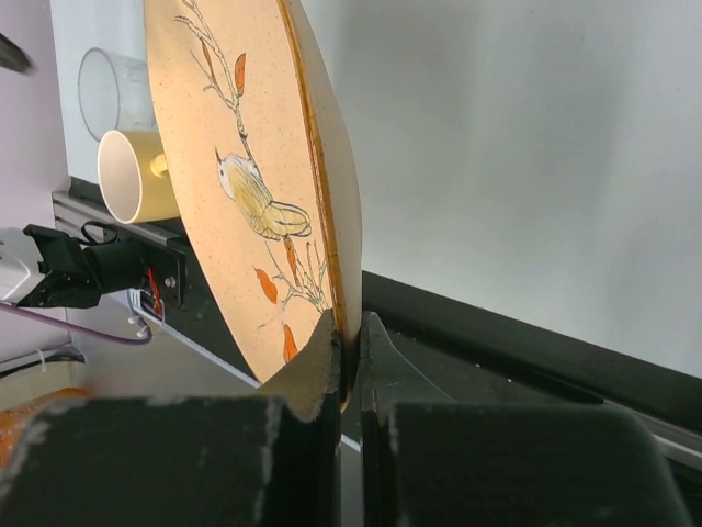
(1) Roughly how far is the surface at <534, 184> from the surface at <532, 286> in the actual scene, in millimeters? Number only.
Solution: 65
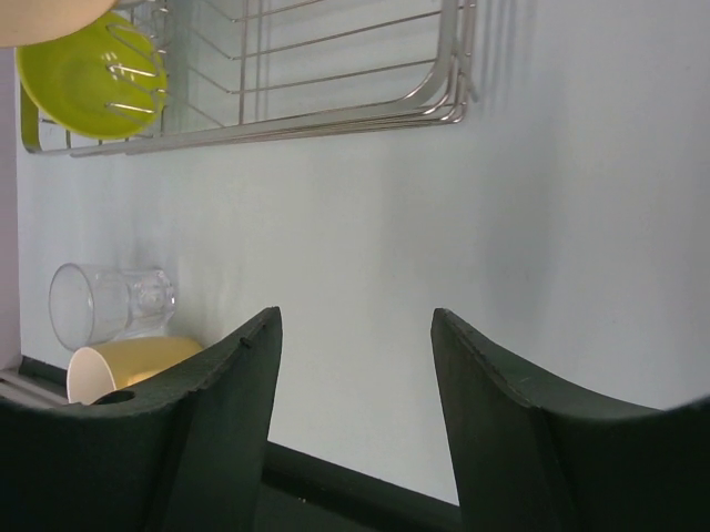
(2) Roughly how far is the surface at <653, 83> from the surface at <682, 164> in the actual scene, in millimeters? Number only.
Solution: 48
